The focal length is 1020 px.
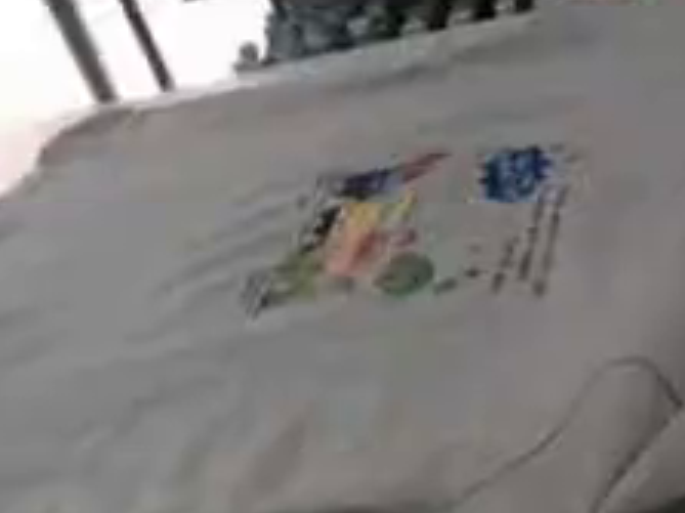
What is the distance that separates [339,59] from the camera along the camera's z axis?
0.744 meters

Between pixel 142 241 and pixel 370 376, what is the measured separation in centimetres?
23.9

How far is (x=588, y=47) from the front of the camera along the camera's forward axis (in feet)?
1.953

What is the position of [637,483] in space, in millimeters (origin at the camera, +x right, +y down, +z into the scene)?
(77, 59, 255)

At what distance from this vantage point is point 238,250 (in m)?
0.519

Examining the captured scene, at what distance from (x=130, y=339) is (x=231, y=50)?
1.950 m

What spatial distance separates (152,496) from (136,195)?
1.021 ft

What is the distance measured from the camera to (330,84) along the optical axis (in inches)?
27.43

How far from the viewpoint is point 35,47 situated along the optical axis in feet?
8.508

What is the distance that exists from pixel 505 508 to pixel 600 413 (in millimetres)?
44

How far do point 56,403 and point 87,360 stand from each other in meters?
0.029

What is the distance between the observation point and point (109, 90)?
2515 mm

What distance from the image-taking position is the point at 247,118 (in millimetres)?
703

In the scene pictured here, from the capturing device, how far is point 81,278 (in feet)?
1.842

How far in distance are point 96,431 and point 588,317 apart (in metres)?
0.197

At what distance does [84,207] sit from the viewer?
2.166 ft

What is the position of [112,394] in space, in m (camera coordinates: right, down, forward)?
(-0.090, 0.057, 0.439)

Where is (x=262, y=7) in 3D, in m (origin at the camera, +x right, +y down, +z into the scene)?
(-0.152, -0.519, 2.280)
